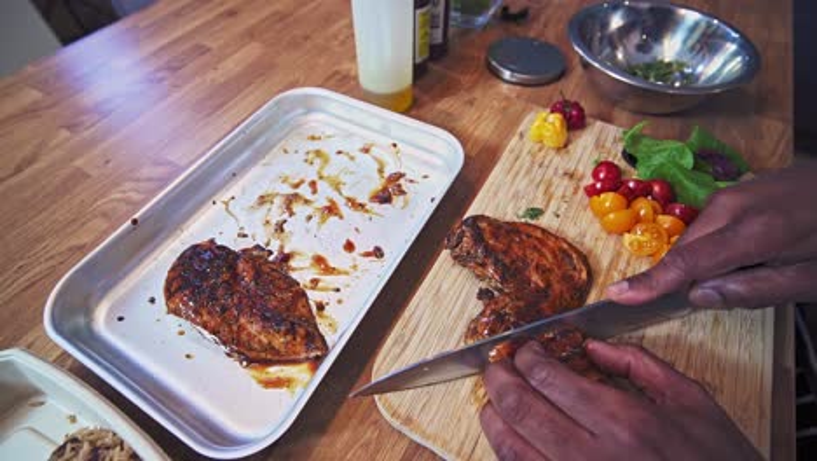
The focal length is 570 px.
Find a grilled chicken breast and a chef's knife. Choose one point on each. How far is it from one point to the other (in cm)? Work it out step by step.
Grilled chicken breast: pixel (245, 302), depth ≈ 41.1 cm
Chef's knife: pixel (479, 353), depth ≈ 35.5 cm
Gap across the image ≈ 16.5 cm
Depth gap = 41.1 − 35.5 = 5.6 cm
Distance = √(gap across the image² + depth gap²) = √(16.5² + 5.6²) = 17.4 cm
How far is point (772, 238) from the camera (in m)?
0.35
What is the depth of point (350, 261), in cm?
45.0
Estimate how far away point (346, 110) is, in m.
0.56
